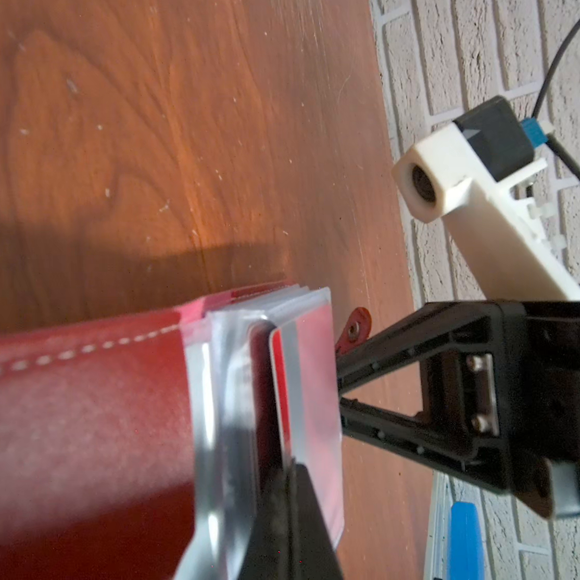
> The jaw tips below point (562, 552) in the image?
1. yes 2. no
2
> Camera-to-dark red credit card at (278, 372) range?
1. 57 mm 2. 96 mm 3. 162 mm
2
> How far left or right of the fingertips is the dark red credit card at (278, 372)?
Left: 2 mm.
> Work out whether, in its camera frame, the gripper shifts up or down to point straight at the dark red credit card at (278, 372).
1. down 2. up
2
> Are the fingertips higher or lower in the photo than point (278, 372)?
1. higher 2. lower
2
